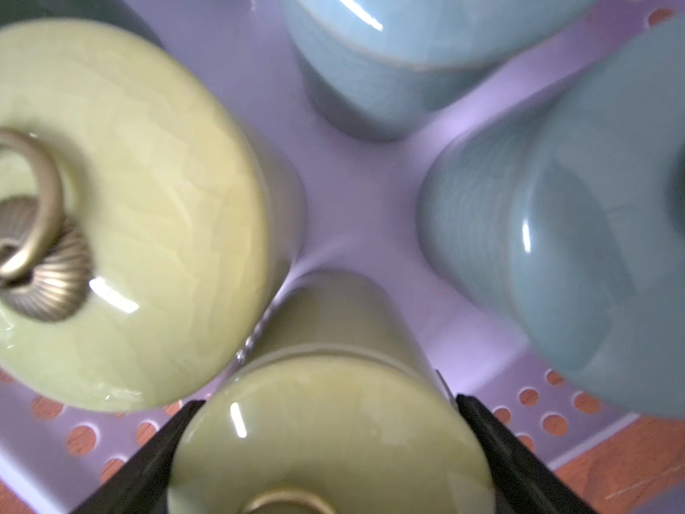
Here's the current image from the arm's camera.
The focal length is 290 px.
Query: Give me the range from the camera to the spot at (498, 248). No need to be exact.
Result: 0.07 m
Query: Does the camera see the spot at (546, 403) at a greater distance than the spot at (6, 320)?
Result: yes
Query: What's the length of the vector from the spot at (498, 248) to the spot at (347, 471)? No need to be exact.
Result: 0.06 m
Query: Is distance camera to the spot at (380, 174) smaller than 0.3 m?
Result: yes
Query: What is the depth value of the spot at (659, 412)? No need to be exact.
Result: 0.06 m
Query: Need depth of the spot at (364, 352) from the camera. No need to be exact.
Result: 0.06 m
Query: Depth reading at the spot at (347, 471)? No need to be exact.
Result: 0.06 m
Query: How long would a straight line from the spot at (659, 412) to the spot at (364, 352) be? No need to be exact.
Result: 0.06 m
